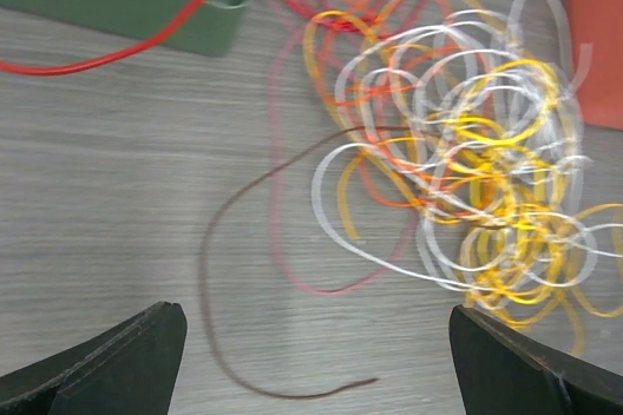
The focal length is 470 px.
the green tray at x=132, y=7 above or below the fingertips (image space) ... Above.
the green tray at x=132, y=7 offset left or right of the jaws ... Left: 9.8 centimetres.
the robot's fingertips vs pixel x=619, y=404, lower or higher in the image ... Higher.
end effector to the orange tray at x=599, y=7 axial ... 32.5 centimetres.
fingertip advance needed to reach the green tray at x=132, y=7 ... 18.0 centimetres.
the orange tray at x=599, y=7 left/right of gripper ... Right.
